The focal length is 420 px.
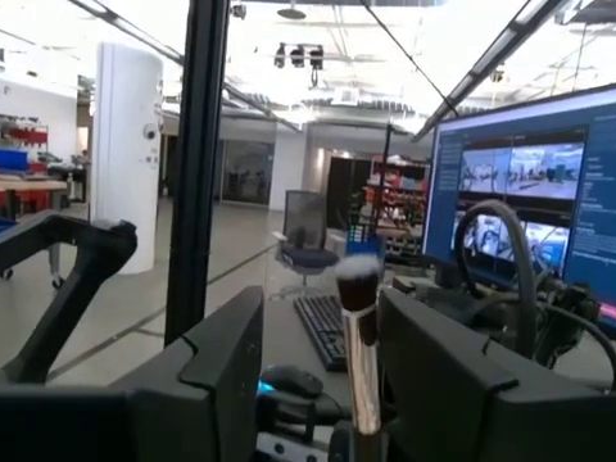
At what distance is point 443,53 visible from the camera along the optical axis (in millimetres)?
4282

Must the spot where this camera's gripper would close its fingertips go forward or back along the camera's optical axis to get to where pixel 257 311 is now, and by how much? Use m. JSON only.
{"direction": "back", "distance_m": 0.020}

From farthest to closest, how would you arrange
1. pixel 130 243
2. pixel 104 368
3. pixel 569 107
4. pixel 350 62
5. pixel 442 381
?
pixel 350 62 > pixel 104 368 > pixel 569 107 > pixel 130 243 > pixel 442 381

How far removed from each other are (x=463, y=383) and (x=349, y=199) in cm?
475.3

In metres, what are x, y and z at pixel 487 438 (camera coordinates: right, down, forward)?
(0.026, 0.030, 0.062)

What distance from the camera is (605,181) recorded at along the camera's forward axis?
0.725 meters

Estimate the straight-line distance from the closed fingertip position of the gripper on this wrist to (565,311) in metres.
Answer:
0.419

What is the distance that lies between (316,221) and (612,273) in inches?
127.01

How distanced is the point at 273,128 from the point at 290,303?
4.531 m

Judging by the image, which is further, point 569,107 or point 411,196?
point 411,196

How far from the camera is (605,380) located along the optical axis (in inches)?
33.54

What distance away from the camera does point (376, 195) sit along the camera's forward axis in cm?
468.9

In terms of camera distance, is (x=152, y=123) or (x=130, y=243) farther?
(x=152, y=123)

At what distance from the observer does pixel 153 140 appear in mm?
3867

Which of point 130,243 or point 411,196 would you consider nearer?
point 130,243

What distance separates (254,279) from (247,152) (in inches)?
85.05

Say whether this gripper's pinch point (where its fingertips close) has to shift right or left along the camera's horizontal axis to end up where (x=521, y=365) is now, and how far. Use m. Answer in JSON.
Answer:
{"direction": "right", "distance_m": 0.030}

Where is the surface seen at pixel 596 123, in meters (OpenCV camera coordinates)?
(0.496, -0.185, 0.747)

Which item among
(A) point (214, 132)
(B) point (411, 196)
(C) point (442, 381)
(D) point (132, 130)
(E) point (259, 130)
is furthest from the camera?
(E) point (259, 130)

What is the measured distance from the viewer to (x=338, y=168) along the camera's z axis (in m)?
4.885

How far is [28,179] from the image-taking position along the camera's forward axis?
11.046ft

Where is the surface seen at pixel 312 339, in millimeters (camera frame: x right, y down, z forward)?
(9, 268, 1032)

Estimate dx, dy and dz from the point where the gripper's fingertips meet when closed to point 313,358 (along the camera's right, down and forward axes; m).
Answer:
(0.008, 0.268, 0.829)

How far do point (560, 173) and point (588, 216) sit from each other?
0.102 metres

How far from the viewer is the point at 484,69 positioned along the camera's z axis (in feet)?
11.679

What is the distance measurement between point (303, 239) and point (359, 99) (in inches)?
90.86

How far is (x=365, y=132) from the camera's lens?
5343mm
